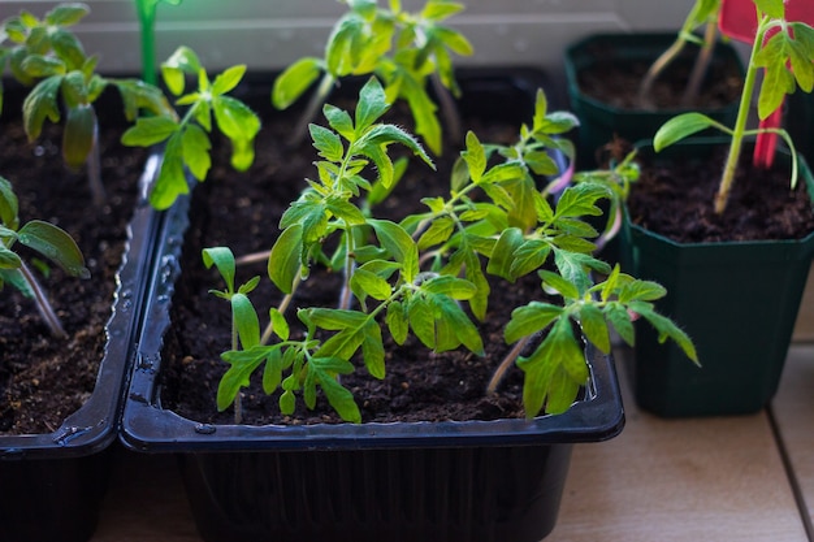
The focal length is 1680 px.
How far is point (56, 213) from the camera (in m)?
0.740
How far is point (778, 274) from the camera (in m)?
0.654
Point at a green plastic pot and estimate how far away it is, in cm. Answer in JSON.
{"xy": [632, 118], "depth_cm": 73.5}
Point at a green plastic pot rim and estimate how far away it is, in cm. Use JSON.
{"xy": [633, 39], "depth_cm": 80.4}
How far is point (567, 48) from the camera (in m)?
0.797
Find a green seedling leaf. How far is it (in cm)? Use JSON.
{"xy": [237, 129], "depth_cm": 67.4}
